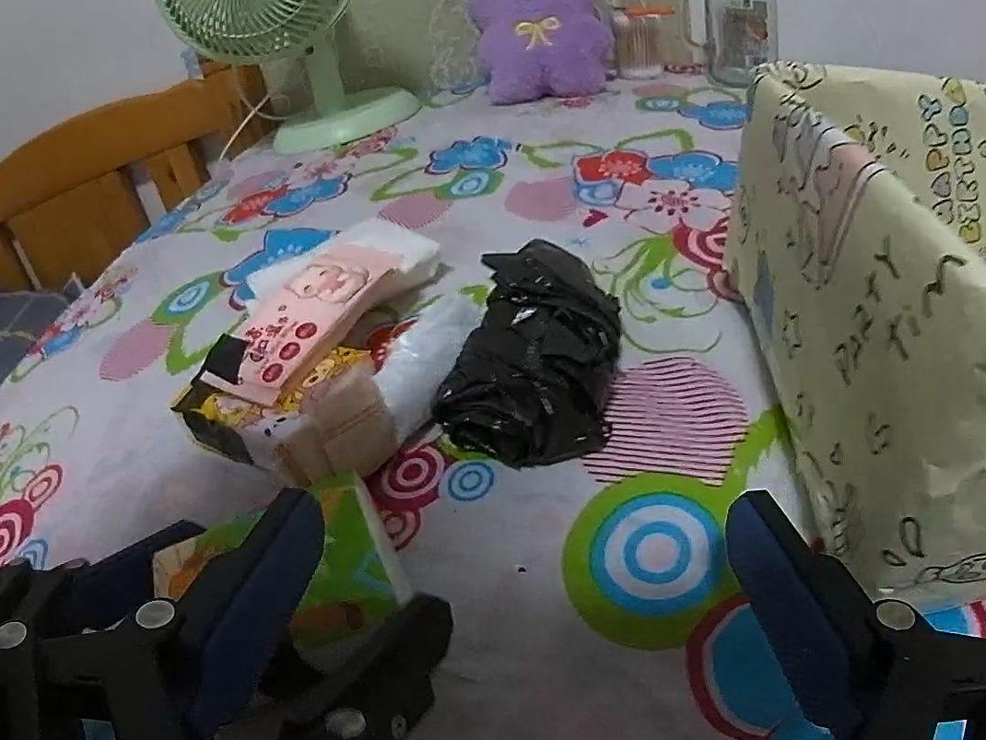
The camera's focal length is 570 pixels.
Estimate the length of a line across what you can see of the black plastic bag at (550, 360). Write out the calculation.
Real size ≈ 4.9 cm
Edge pixels: (471, 334), (611, 381)
Size in the image = √((611 - 471)² + (381 - 334)²) = 148 px
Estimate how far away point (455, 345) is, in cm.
20.2
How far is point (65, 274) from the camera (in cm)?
82.2
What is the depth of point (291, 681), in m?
0.09
